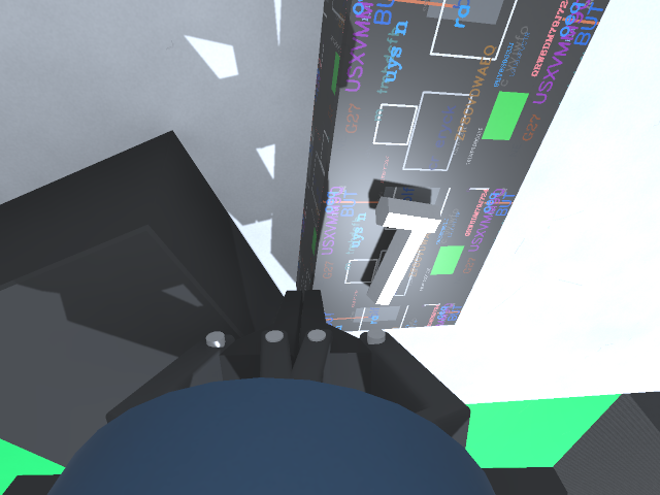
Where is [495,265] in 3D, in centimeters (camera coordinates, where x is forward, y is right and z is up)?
(18.9, 7.6, -0.8)

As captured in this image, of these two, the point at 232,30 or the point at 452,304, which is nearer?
the point at 232,30

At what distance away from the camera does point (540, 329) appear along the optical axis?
9.09 inches

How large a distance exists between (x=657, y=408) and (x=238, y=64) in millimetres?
758

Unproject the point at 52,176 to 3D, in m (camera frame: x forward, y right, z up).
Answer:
(0.125, -0.085, 0.022)

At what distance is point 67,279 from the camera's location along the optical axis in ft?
0.30

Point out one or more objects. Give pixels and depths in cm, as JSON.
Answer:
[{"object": "hex key", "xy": [401, 241], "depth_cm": 12.2}, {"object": "box", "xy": [427, 140], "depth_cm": 10.9}]

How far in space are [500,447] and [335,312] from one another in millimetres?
271

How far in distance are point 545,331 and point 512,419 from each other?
0.11m

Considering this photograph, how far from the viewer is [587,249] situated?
19.3cm

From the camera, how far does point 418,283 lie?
14.5cm

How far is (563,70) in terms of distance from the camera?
10.3 centimetres

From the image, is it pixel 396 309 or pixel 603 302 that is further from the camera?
pixel 603 302

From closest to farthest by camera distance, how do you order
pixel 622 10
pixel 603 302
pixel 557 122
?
pixel 622 10, pixel 557 122, pixel 603 302

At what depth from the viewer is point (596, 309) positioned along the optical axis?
0.748 feet

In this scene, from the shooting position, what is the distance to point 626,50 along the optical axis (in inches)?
5.21

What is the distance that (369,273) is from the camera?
138 mm

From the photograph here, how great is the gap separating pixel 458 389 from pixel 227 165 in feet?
0.67
